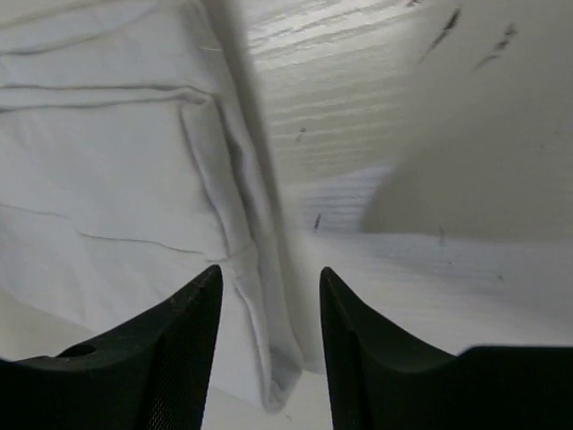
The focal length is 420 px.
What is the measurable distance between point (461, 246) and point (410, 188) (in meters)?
0.026

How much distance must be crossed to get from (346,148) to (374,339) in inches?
2.81

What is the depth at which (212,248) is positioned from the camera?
0.196 meters

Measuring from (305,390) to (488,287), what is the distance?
13.0 cm

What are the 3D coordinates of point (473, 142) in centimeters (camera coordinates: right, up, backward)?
(5.3, 2.0, -11.7)

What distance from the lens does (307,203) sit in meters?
0.158

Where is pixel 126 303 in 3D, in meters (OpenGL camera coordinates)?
(-0.100, -0.055, -0.259)

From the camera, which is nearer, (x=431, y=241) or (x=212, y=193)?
(x=431, y=241)

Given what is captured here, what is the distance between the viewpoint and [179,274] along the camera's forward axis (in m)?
0.220

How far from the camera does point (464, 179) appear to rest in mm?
124

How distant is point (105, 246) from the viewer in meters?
0.244

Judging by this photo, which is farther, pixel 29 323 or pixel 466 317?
pixel 29 323

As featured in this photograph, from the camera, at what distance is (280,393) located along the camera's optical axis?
0.213 metres

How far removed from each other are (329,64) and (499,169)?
58 mm

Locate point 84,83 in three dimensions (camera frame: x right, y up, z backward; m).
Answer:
(-0.087, 0.057, -0.179)

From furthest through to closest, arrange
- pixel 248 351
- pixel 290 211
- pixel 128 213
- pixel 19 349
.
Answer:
pixel 19 349 → pixel 128 213 → pixel 248 351 → pixel 290 211

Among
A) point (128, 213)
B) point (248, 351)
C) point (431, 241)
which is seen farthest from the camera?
point (128, 213)

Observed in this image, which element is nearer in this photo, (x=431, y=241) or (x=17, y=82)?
(x=431, y=241)

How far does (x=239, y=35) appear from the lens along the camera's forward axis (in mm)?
133

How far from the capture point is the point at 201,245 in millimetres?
200

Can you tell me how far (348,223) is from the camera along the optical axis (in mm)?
154

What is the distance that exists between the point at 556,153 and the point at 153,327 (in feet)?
0.358

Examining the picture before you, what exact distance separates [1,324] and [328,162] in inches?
19.11
